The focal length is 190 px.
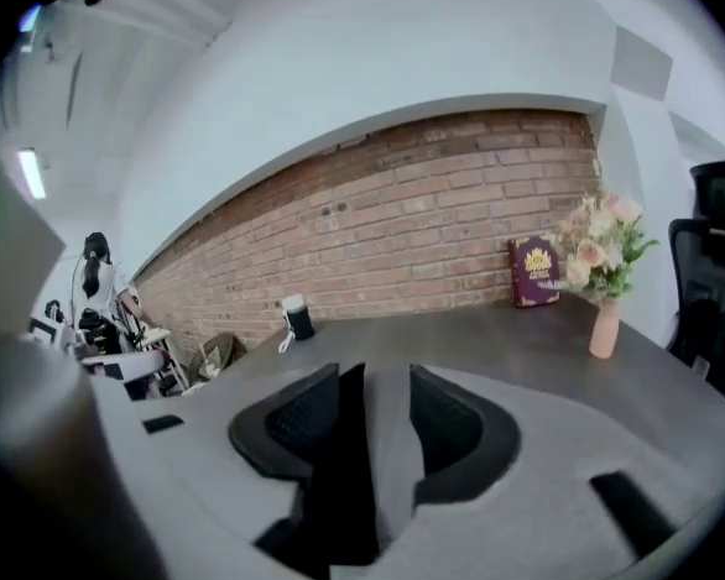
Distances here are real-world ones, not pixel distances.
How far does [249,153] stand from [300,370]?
832 mm

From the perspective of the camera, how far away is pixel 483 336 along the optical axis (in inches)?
17.49

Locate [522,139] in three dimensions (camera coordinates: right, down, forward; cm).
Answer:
(55.8, -51.3, 39.4)

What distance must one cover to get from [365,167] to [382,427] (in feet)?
2.498

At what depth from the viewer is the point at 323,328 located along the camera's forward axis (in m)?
0.752

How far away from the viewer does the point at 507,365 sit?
324mm

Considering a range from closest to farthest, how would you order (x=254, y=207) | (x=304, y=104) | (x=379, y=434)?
(x=379, y=434) < (x=304, y=104) < (x=254, y=207)

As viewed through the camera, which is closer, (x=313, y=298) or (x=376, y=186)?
(x=376, y=186)

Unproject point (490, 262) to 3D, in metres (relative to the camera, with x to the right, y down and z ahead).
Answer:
(0.448, -0.089, 0.567)

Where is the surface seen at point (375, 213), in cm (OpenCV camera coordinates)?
(4.7, -28.2, 64.8)

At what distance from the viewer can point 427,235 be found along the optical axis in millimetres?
614

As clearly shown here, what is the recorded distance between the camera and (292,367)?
1.692 ft

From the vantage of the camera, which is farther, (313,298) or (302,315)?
(313,298)

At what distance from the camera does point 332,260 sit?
75.8cm

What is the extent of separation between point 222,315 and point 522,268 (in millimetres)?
1674

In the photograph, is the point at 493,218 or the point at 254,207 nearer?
the point at 493,218

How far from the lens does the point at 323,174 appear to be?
2.172ft

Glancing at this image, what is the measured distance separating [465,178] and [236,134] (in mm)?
960

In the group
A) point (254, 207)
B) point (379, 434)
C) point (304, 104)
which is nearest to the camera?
point (379, 434)

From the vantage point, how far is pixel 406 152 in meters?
0.546

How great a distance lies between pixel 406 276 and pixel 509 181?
19.88 inches

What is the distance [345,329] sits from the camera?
700 millimetres

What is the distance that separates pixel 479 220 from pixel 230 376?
961 millimetres
